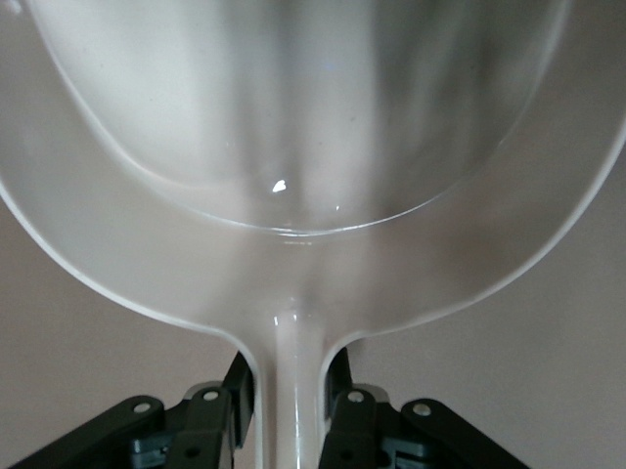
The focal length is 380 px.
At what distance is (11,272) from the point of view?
21.3cm

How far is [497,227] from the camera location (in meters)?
0.155

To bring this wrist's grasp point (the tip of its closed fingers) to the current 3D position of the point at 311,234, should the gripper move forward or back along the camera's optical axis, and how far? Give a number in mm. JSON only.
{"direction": "forward", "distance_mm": 34}

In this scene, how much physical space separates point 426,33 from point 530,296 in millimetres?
142

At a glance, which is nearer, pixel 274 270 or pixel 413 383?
pixel 274 270

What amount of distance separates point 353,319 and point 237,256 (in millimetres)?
65

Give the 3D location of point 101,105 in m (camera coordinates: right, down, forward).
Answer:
(-0.097, -0.061, 0.170)

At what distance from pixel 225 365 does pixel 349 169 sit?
14.2 centimetres

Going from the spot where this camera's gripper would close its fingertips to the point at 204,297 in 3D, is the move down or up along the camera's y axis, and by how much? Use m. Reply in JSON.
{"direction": "up", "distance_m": 0.037}

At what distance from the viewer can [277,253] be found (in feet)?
0.619

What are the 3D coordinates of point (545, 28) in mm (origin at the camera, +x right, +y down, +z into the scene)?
(92, -84, 151)

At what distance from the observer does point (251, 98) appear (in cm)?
17.3

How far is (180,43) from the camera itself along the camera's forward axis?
162 millimetres

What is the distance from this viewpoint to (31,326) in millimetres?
229

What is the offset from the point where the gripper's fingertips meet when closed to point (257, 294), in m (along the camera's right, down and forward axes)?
(-0.015, -0.037, 0.004)

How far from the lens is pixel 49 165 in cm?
15.0

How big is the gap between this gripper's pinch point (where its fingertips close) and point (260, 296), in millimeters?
39

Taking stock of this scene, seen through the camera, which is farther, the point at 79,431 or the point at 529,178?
the point at 529,178

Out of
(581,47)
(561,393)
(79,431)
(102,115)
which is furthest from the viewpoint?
(561,393)

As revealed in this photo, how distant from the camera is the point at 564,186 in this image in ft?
0.457

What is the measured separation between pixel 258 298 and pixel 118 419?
73mm

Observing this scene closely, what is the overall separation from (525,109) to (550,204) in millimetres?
48

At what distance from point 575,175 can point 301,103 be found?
11.4cm

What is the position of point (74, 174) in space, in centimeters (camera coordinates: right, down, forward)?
(-10.1, -2.7, 15.8)

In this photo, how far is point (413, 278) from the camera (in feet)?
0.533

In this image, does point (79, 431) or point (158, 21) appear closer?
point (79, 431)

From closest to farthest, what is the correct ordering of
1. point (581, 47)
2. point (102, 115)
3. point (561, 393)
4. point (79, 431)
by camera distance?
point (79, 431) → point (581, 47) → point (102, 115) → point (561, 393)
